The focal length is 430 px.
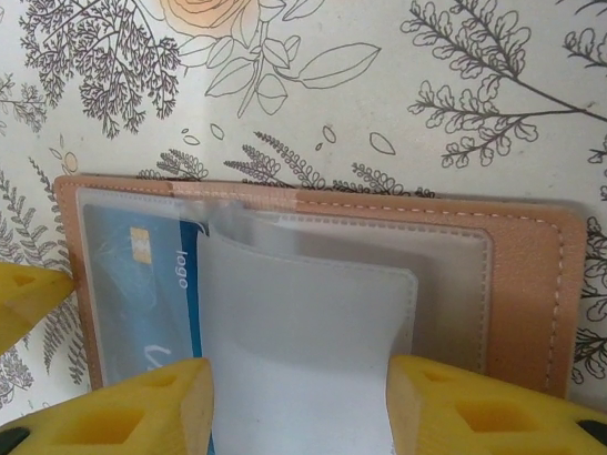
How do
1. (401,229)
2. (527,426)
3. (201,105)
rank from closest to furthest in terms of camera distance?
1. (527,426)
2. (401,229)
3. (201,105)

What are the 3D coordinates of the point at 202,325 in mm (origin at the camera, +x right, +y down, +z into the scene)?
(-29, 28, 125)

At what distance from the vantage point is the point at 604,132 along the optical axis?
76mm

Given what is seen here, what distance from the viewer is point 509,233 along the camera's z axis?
8.4 cm

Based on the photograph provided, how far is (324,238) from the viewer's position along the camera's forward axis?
10.4cm

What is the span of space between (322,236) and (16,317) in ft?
0.379

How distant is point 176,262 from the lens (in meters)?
0.125

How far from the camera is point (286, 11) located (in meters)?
0.101

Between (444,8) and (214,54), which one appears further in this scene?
(214,54)

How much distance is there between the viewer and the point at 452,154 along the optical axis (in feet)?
0.295

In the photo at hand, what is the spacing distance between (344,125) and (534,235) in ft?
0.151

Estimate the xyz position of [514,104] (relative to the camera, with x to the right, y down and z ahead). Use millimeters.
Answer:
(40, -23, 82)

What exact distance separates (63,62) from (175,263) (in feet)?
0.277

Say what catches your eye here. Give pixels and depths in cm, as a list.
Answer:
- raised translucent sleeve leaf (303, 325): 10.8 cm
- holder (535, 269): 8.4 cm

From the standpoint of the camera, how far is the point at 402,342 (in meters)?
0.100

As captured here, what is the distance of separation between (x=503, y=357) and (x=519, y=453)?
3.4 cm

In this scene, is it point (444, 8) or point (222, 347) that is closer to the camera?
point (444, 8)

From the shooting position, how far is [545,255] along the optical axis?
0.271 ft
